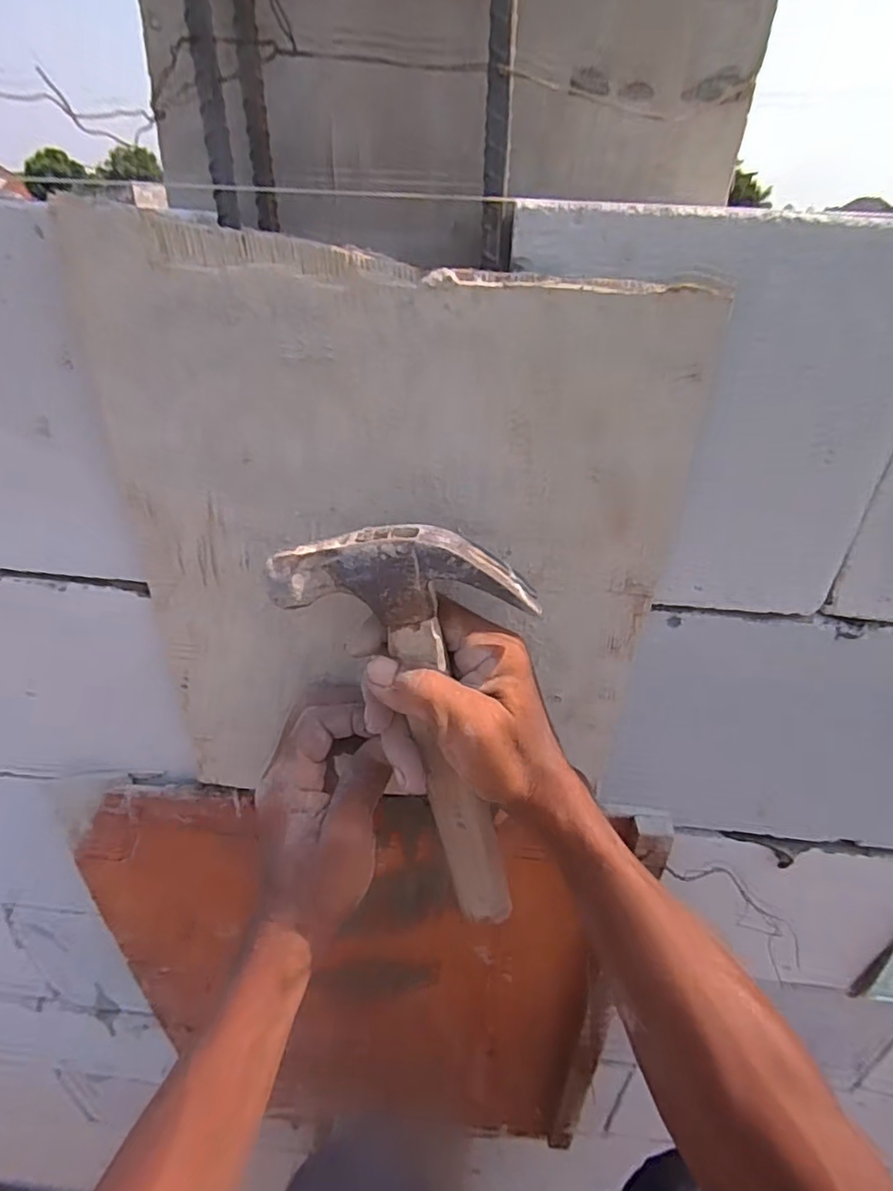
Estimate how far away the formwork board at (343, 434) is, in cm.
33.9
